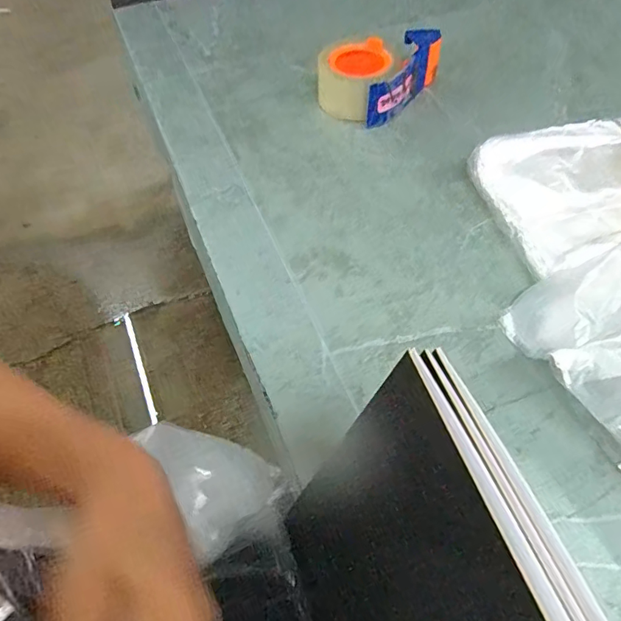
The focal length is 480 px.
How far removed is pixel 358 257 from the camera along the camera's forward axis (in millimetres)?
474

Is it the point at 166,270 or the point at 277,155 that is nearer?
the point at 277,155

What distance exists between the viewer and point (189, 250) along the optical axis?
163.0 centimetres

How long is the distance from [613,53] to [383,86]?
0.400 m

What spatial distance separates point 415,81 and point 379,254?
0.283 metres

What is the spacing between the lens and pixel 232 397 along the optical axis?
1.296m

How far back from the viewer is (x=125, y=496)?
0.217 metres

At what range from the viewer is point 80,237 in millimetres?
1662

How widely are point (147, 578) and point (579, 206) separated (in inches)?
18.89

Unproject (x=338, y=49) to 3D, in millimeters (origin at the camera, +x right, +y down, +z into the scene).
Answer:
(35, -327, 605)

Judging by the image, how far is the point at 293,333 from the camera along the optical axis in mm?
428

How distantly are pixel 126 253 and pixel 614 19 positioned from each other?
1.433 m

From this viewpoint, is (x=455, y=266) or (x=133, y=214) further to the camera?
(x=133, y=214)

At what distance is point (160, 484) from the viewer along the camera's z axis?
0.233 m

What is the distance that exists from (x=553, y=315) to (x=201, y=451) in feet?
0.961

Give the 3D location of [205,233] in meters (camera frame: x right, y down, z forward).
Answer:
(-0.108, -0.079, 0.494)

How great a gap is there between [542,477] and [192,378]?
1143mm

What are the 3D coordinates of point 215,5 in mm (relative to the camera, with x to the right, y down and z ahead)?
(-153, -493, 780)

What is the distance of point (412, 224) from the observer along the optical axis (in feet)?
1.629

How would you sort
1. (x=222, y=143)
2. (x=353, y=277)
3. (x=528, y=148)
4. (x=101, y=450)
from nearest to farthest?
(x=101, y=450)
(x=353, y=277)
(x=528, y=148)
(x=222, y=143)

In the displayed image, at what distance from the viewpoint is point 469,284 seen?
460 mm

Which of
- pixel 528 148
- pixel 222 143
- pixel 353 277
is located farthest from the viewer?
pixel 222 143
